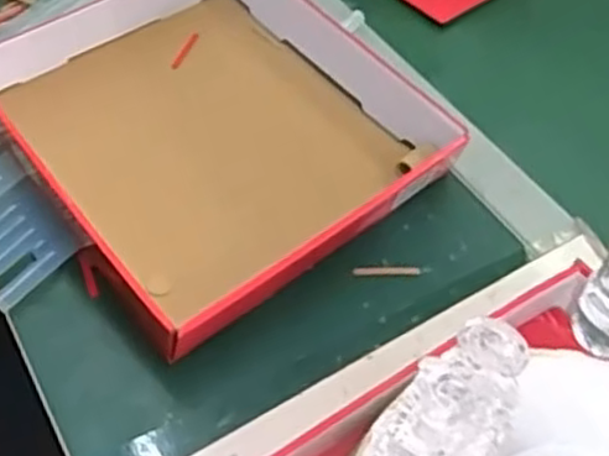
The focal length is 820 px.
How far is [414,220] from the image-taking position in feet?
1.755

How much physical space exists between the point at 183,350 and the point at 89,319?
2.52 inches

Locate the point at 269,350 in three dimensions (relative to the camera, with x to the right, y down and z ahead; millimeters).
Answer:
(-21, 69, 476)

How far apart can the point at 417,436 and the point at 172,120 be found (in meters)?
0.324

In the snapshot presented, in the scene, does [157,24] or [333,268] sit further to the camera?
[157,24]

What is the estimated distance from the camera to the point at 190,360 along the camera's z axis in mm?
466

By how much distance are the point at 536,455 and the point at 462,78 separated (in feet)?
1.243

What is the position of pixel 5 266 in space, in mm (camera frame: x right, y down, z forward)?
(-181, 23, 484)

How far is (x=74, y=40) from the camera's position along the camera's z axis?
0.552 metres

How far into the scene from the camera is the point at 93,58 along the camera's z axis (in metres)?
0.568

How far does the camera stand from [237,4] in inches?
24.53

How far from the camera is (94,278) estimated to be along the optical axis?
48.5cm

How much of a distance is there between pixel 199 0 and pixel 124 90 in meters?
0.103

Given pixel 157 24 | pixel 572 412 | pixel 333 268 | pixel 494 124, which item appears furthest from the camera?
pixel 494 124

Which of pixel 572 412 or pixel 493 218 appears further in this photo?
pixel 493 218

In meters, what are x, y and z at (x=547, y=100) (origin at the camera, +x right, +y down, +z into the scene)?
(0.204, -0.110, 0.712)

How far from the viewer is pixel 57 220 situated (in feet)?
1.649

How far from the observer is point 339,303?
493mm

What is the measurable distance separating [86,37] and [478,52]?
1.071ft

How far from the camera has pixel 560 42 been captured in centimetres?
71.1

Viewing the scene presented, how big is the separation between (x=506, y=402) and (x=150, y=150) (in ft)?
1.040

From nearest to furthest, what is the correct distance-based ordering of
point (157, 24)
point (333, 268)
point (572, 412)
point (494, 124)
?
point (572, 412), point (333, 268), point (157, 24), point (494, 124)

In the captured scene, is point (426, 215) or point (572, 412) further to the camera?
point (426, 215)
